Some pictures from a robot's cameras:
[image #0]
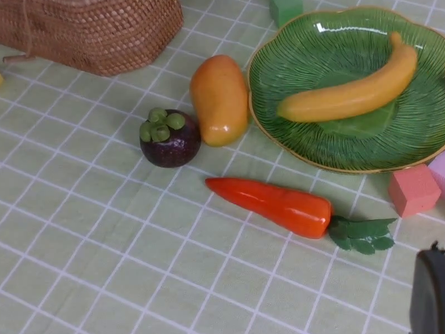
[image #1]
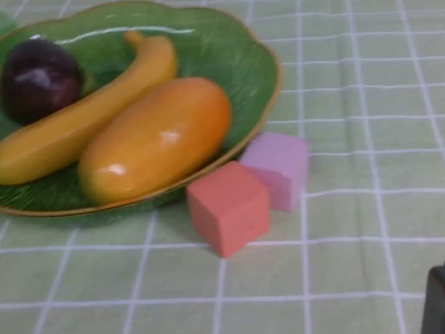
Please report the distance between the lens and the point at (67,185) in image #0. 57.2 centimeters
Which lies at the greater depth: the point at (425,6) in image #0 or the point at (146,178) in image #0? the point at (425,6) in image #0
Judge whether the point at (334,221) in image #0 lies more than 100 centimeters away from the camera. no
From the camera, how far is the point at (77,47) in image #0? 62.4 centimeters
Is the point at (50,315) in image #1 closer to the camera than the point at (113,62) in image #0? yes
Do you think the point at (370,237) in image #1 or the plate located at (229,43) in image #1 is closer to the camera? the point at (370,237) in image #1
